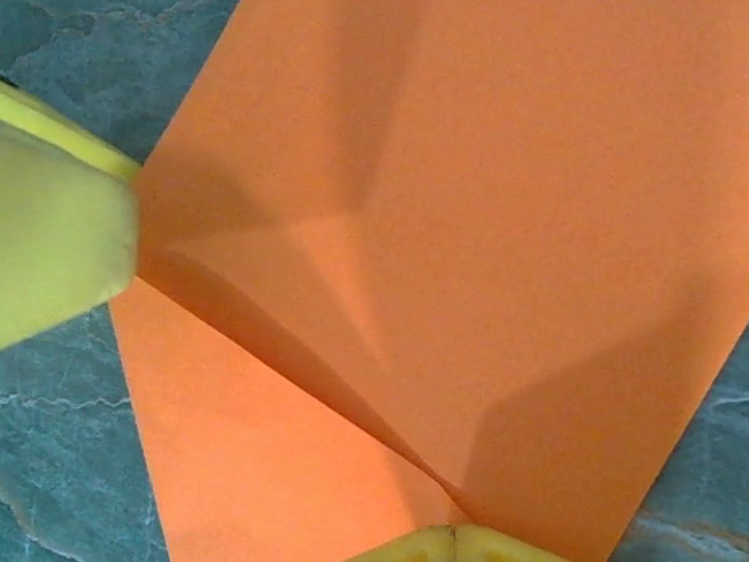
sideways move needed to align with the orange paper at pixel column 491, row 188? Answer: The arm's lateral step to align the jaws with the orange paper at pixel column 491, row 188 is 0.4 centimeters right.
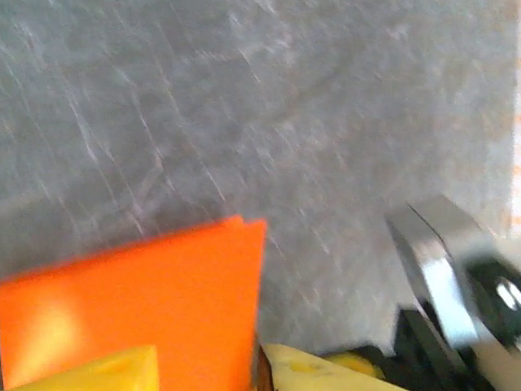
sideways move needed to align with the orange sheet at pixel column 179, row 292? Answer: The arm's lateral step to align the jaws with the orange sheet at pixel column 179, row 292 is 1.0 centimeters left.
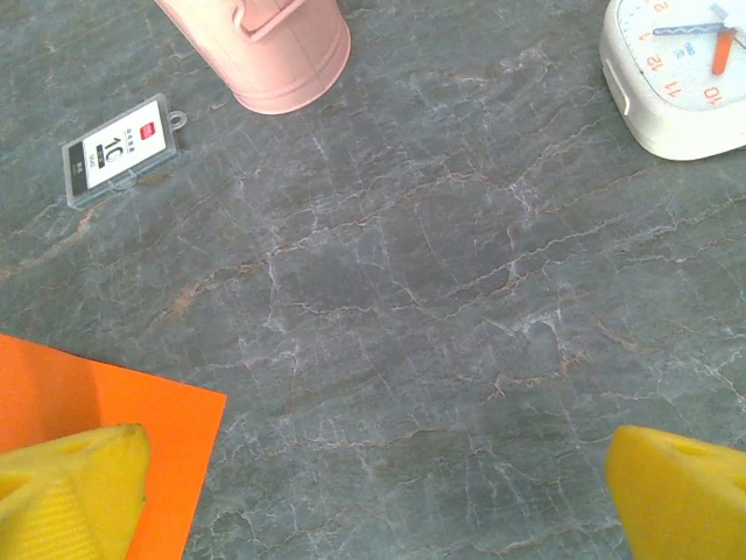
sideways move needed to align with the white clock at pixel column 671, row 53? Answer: The arm's lateral step to align the jaws with the white clock at pixel column 671, row 53 is 13.5 centimeters right.
